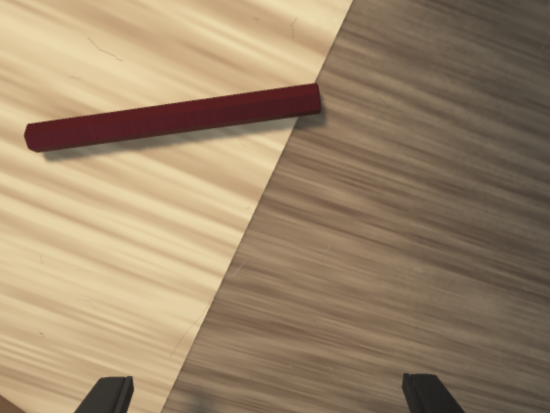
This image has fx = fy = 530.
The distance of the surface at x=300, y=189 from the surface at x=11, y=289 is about 102 millimeters.
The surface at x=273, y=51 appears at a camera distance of 146 millimeters.
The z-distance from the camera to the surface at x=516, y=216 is 166 millimeters.
